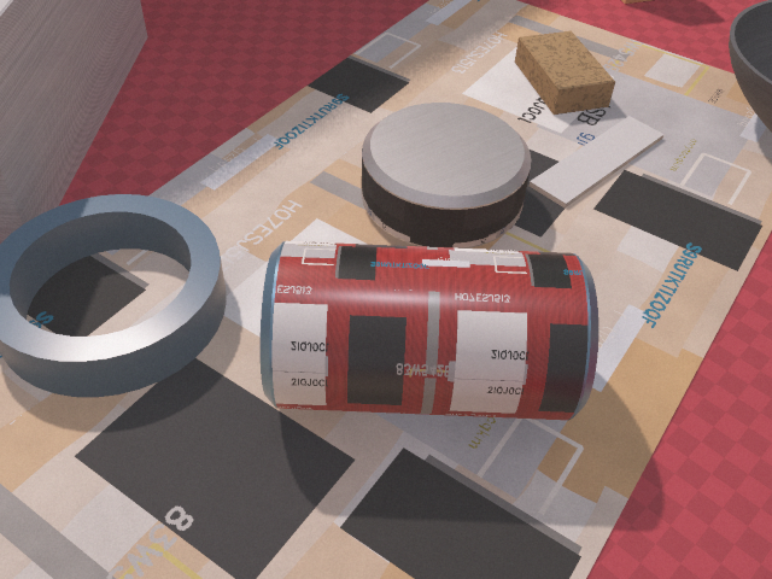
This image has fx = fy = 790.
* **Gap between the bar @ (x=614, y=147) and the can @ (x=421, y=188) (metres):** 0.008
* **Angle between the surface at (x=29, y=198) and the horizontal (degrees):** 90
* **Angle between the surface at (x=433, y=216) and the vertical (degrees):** 0
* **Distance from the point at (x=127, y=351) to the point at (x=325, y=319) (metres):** 0.088
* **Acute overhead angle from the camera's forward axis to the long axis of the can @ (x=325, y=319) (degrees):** 90
